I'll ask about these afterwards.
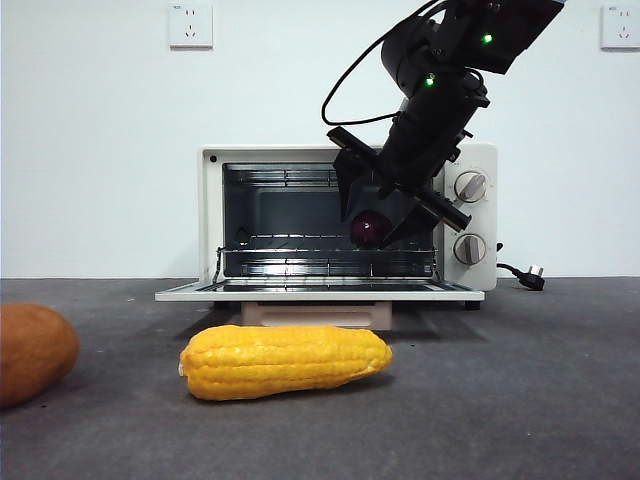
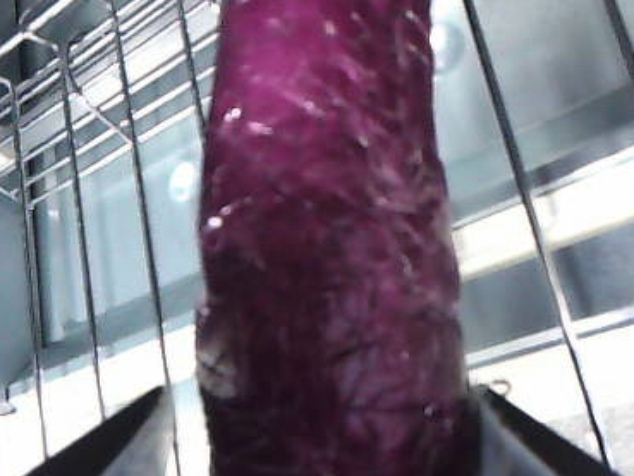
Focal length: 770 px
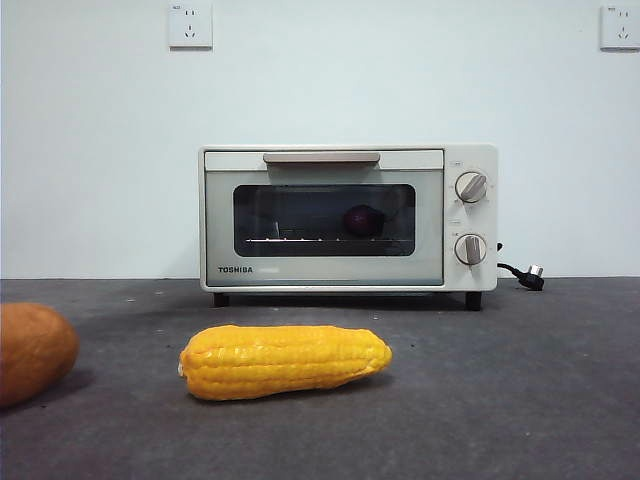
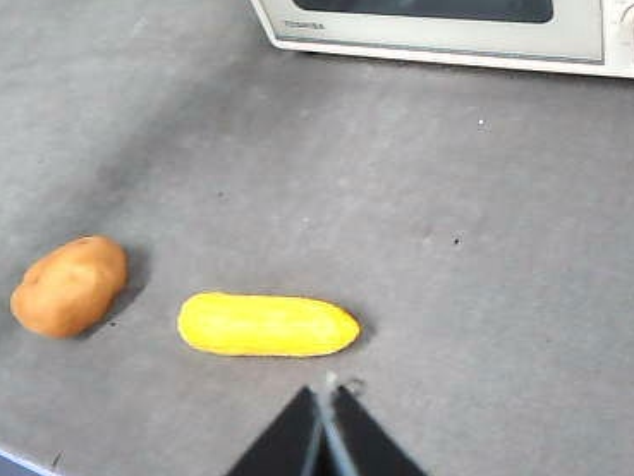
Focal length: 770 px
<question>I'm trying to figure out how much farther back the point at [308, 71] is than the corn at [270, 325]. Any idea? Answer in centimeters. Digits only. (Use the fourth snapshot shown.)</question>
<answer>19.4</answer>
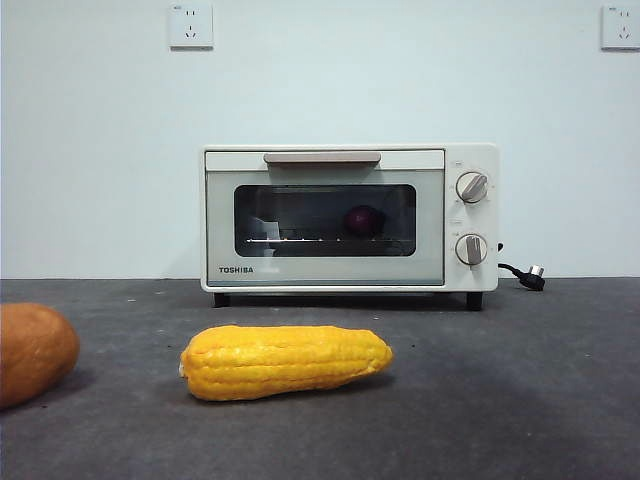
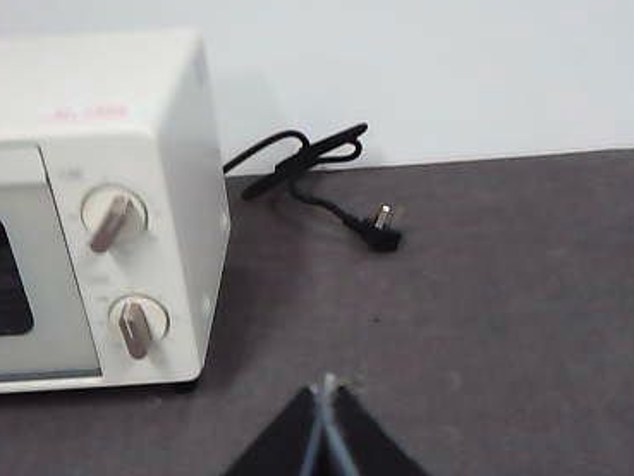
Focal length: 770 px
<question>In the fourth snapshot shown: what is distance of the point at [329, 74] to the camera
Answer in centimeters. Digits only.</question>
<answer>70.9</answer>
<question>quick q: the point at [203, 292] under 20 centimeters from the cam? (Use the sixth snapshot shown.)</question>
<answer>nope</answer>
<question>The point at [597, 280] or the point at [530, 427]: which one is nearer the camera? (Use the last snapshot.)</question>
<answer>point at [530, 427]</answer>
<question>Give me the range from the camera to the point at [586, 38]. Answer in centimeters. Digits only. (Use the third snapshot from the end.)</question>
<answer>55.3</answer>
